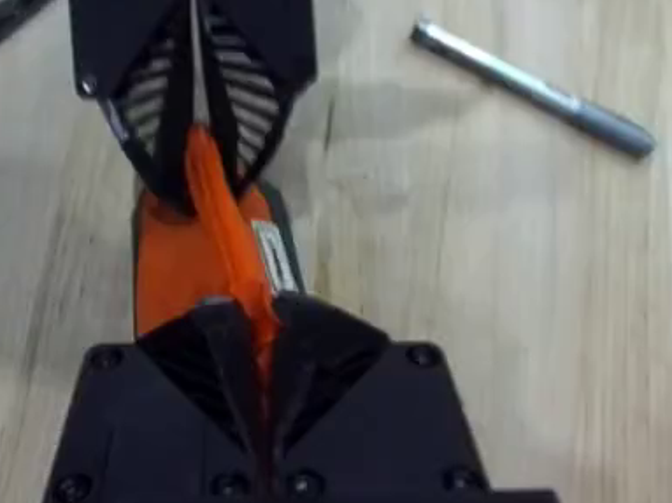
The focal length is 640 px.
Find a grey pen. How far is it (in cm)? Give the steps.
Position in the image: (604, 123)
Opposite edges: (415, 30), (652, 148)
Apparent size = √((652 - 415)² + (148 - 30)²) = 265 px
True size ≈ 13.9 cm
Distance from the camera = focal length × true size / apparent size = 640 × 13.9 / 265 = 33.6 cm
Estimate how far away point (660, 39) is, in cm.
36.5
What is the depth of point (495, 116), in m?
0.35
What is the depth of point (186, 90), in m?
0.24
